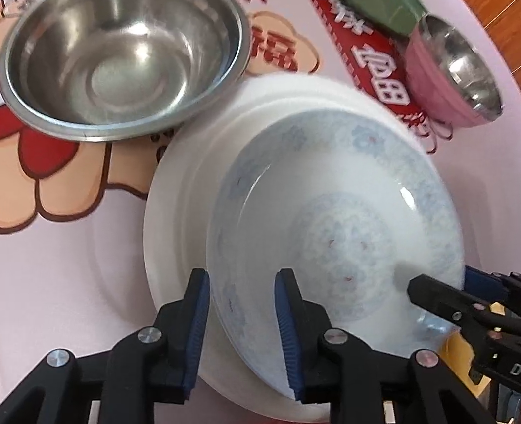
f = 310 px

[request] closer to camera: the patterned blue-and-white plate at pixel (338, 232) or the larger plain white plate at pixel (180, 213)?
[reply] larger plain white plate
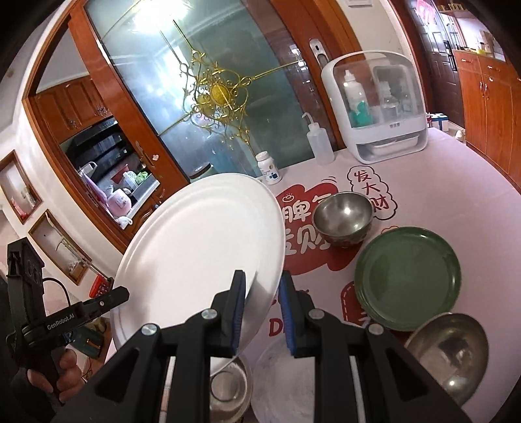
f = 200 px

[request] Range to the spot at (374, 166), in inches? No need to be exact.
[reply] 18
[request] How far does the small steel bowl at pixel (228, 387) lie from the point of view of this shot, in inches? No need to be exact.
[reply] 9
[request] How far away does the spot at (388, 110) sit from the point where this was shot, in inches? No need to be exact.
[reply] 15
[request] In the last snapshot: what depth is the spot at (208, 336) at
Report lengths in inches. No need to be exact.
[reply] 3
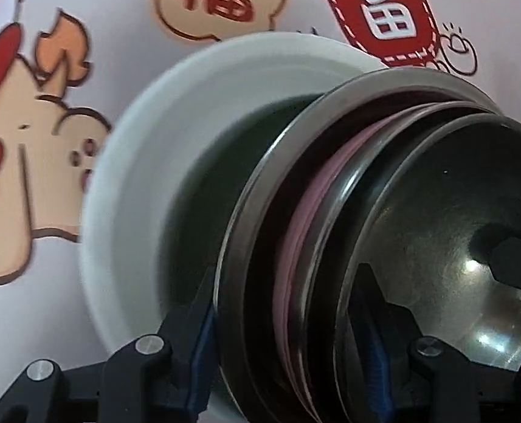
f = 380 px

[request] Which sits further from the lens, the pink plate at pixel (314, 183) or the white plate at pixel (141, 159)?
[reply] white plate
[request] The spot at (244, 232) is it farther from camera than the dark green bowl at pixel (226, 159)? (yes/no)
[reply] No.
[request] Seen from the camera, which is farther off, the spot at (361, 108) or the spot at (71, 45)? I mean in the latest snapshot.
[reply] spot at (71, 45)
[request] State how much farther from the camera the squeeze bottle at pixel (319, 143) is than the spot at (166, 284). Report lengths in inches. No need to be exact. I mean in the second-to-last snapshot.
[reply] 13
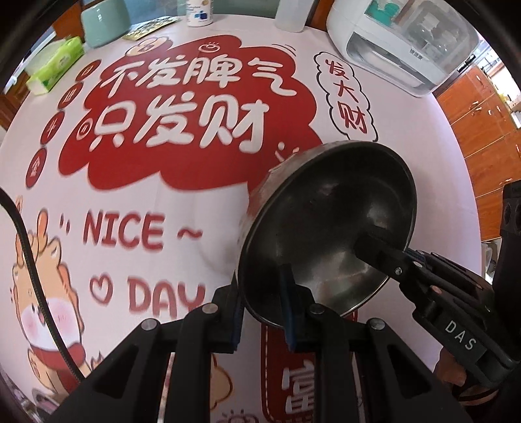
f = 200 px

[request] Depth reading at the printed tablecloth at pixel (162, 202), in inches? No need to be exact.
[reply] 6
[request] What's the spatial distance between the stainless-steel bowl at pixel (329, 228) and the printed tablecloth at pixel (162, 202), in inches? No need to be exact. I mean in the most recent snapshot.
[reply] 5
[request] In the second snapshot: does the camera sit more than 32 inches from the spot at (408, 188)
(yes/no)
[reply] No.
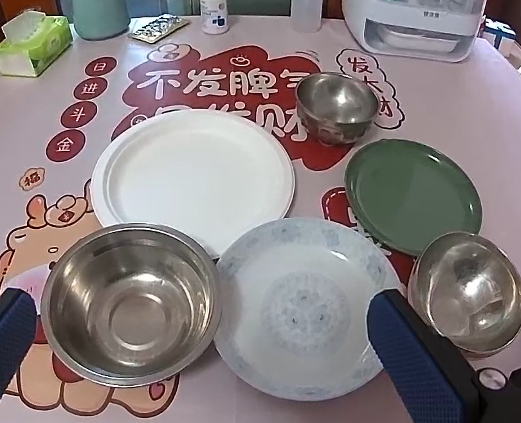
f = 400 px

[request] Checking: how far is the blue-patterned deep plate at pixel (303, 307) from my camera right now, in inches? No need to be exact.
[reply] 14
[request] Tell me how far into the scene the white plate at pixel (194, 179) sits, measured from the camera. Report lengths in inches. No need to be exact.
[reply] 18
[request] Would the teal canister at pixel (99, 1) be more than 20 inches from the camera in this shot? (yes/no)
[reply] Yes.
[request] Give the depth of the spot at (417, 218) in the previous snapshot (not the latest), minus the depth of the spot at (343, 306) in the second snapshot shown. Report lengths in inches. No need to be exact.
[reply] -2
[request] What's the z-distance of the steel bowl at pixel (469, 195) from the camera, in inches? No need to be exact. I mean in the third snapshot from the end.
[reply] 5
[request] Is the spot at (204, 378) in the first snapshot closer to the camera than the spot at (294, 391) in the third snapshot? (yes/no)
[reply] No.
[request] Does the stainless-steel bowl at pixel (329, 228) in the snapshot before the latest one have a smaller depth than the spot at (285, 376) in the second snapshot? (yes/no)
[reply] Yes.
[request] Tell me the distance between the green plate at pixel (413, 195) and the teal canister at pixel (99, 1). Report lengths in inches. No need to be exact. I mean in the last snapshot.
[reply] 24
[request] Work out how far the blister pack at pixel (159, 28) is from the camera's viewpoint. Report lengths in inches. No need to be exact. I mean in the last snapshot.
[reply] 27
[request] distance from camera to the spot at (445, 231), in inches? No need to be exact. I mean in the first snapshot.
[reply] 8
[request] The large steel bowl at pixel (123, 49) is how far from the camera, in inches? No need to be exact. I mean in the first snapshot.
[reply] 7
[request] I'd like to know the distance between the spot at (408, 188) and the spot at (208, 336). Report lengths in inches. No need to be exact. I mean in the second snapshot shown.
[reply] 18
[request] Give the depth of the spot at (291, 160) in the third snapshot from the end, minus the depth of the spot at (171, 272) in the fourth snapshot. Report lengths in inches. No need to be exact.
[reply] -2
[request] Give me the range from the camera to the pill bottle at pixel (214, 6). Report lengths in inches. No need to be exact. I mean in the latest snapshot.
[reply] 25
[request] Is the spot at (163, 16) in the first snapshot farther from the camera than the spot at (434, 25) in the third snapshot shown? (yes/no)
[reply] No.
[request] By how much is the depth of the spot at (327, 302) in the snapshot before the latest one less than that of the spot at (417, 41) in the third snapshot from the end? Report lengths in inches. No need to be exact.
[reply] 4
